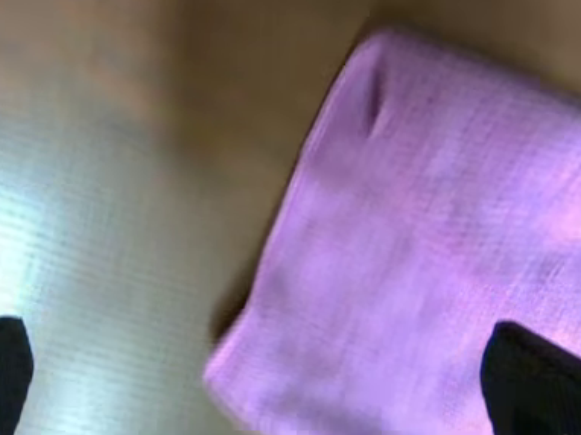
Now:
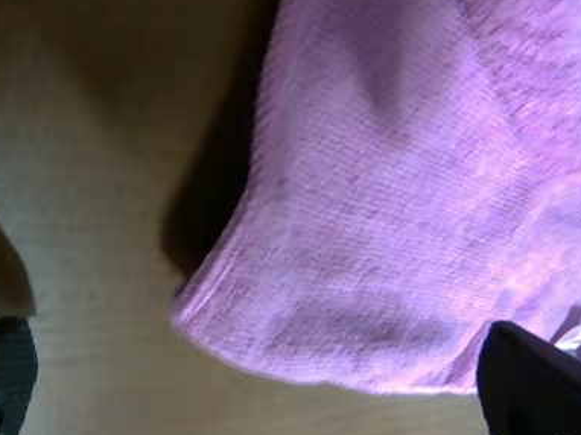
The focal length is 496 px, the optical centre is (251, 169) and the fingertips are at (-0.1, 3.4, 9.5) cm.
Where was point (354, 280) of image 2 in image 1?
[335, 386]
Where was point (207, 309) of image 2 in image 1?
[223, 369]
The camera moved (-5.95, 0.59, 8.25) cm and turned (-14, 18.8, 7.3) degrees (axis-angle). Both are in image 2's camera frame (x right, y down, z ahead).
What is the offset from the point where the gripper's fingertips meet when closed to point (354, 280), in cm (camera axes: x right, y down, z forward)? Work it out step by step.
In image 1: (335, 386)
Lens distortion: small
Without the rotation = (335, 386) rotated by (14, -18.8, -7.3) degrees = (188, 250)
Shift in x = 188 - 354 = -166 px
Pixels from centre = 188 - 251 = -63 px
Depth = (focal length × move right - pixels from centre × move ahead) / shift = (496 × (-5.95) - (-63) × 8.25) / (-166) = (-2951.2 - (-519.75)) / (-166) = -2431.45 / (-166) = 14.6 cm
Right of the camera = (x - centre x) × depth / focal length = (354 - 251) × 14.6 / 496 = 3.0 cm
Down from the camera = (y - centre y) × depth / focal length = (280 - 169) × 14.6 / 496 = 3.3 cm
Offset = (right, down, depth) - fingertips = (3.0, 3.3, 14.6) - (-0.1, 3.4, 9.5) = (3.1, -0.1, 5.1) cm
Between the fingers? no
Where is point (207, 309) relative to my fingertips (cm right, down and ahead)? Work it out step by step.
In image 1: (223, 369)
Lens distortion: small
Without the rotation = (223, 369) rotated by (14, -18.8, -7.3) degrees = (77, 258)
Shift in x = 77 - 207 = -130 px
Pixels from centre = 77 - 251 = -174 px
Depth = (focal length × move right - pixels from centre × move ahead) / shift = (496 × (-5.95) - (-174) × 8.25) / (-130) = (-2951.2 - (-1435.5)) / (-130) = -1515.7 / (-130) = 11.7 cm
Right of the camera = (x - centre x) × depth / focal length = (207 - 251) × 11.7 / 496 = -1.0 cm
Down from the camera = (y - centre y) × depth / focal length = (309 - 169) × 11.7 / 496 = 3.3 cm
Offset = (right, down, depth) - fingertips = (-1.0, 3.3, 11.7) - (-0.1, 3.4, 9.5) = (-0.9, -0.1, 2.2) cm
Between the fingers? no
